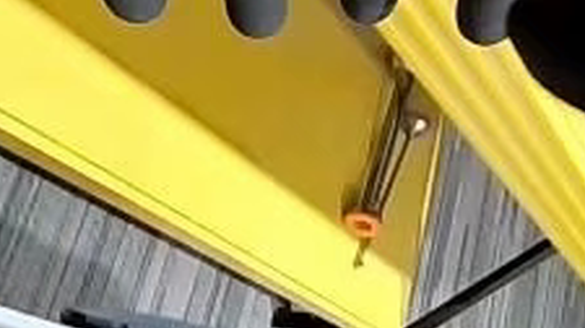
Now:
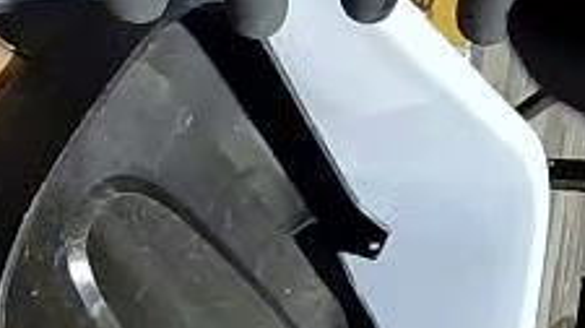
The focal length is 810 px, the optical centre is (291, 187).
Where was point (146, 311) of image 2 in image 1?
out of view
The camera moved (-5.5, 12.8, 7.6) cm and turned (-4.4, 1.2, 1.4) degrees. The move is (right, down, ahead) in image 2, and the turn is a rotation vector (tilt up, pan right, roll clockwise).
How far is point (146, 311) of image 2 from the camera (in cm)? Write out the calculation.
Match in image 1: out of view, so can't triangulate
Depth ≈ 25.9 cm
